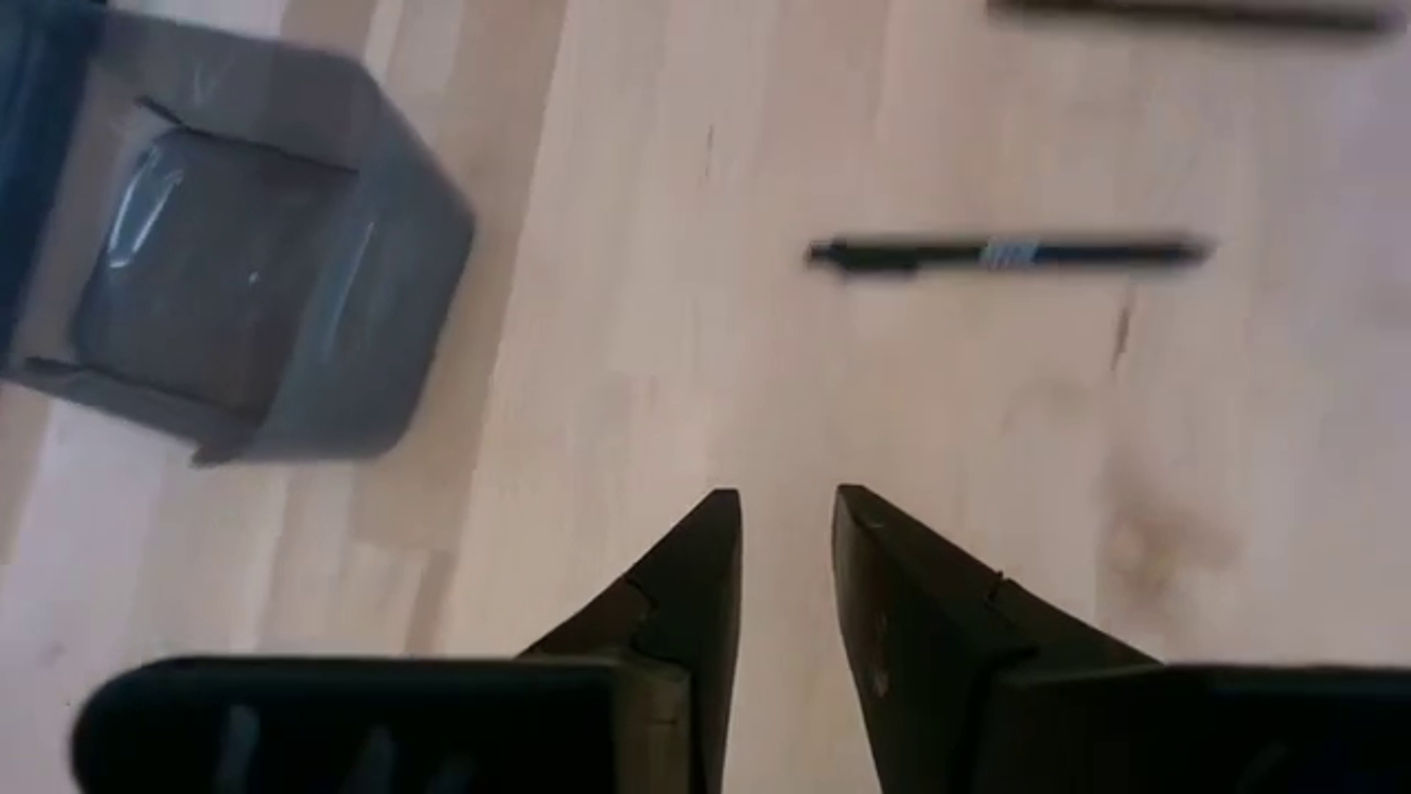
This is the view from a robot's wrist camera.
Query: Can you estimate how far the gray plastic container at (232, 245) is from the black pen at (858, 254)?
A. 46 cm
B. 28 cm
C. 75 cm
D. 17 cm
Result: B
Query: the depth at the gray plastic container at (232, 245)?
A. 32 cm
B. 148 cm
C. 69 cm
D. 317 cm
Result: A
